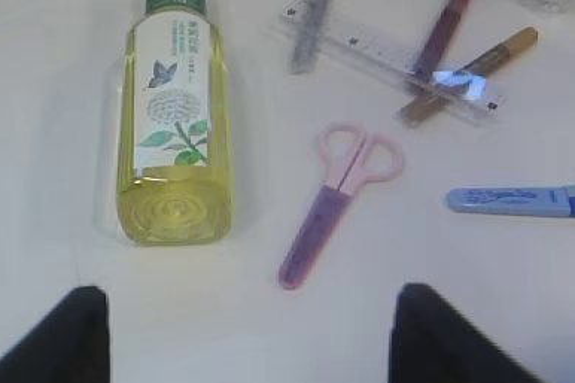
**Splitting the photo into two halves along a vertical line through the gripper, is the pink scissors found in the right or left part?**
Right.

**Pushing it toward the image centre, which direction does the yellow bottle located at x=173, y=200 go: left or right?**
Right.

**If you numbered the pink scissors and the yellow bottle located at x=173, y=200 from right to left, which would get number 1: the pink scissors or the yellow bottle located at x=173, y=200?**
The pink scissors.

